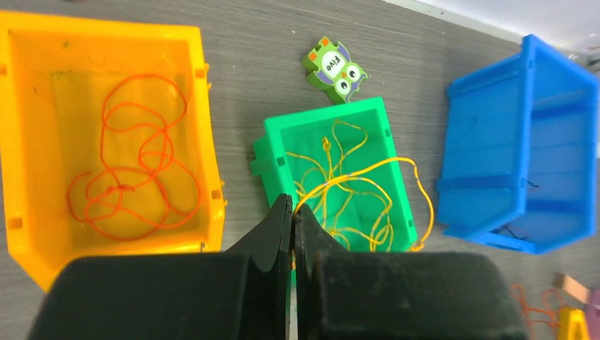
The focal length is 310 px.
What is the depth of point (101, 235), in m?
0.249
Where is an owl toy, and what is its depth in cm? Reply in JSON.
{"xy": [336, 76], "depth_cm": 34.0}
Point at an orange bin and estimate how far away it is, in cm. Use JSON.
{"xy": [113, 193], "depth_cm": 25.5}
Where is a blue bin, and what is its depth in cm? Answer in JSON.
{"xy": [517, 180], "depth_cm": 31.5}
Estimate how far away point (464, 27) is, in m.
0.466
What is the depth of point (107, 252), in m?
0.226
